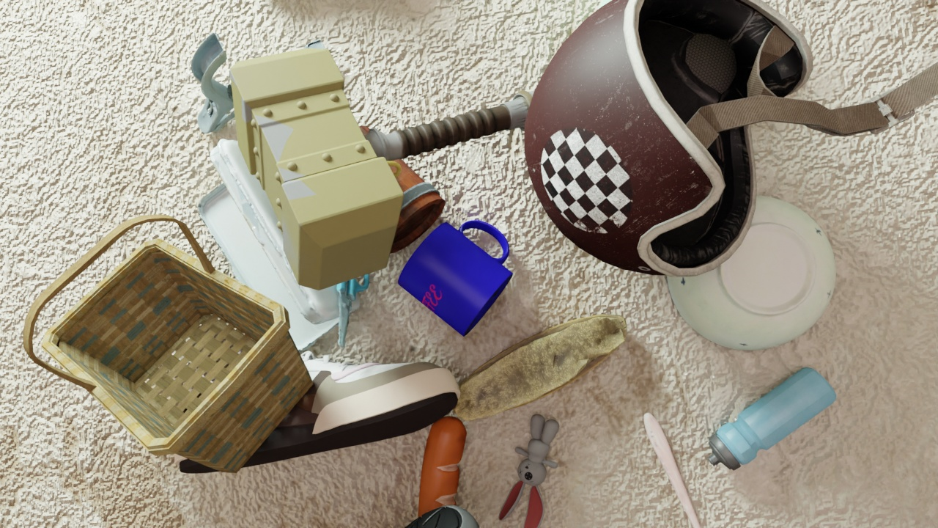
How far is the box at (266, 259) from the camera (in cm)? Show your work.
Opposite edges: (210, 153), (330, 329)
Real span across the line of sight ≈ 21.7 cm
Apparent span = √((330 - 210)² + (329 - 153)²) = 213 px
Focal length ≈ 670 px
Distance from the camera = focal length × real span / apparent span = 670 × 21.7 / 213 = 68.3 cm
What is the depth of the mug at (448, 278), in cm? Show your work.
Opposite edges: (494, 227), (428, 308)
Real span across the line of sight ≈ 10.5 cm
Apparent span = √((494 - 428)² + (308 - 227)²) = 104 px
Distance from the camera = focal length × real span / apparent span = 670 × 10.5 / 104 = 67.6 cm
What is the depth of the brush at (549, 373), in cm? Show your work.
Opposite edges: (454, 408), (625, 321)
Real span across the line of sight ≈ 19.1 cm
Apparent span = √((625 - 454)² + (408 - 321)²) = 192 px
Distance from the camera = focal length × real span / apparent span = 670 × 19.1 / 192 = 66.7 cm
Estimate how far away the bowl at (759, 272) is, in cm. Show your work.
Opposite edges: (700, 335), (821, 228)
Real span across the line of sight ≈ 15.1 cm
Apparent span = √((821 - 700)² + (335 - 228)²) = 162 px
Distance from the camera = focal length × real span / apparent span = 670 × 15.1 / 162 = 62.5 cm
